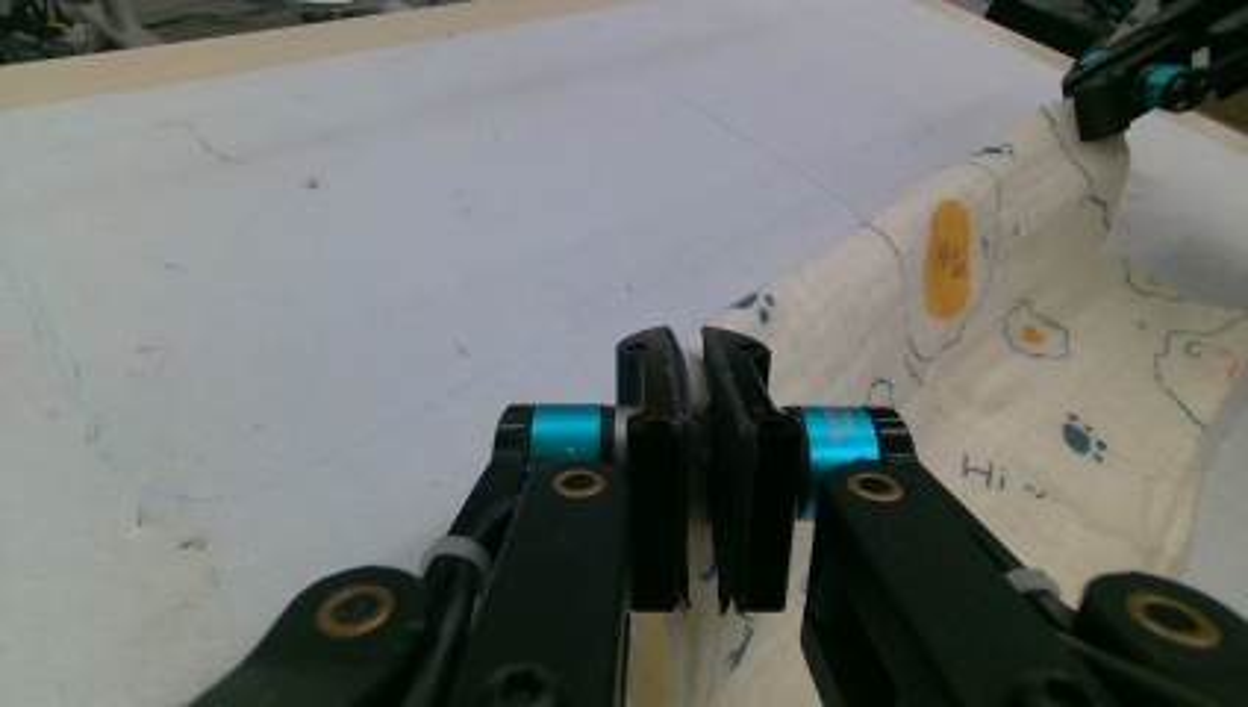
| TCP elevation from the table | 6.8 cm. |
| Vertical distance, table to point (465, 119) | 0.0 cm. |
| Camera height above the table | 15.4 cm. |
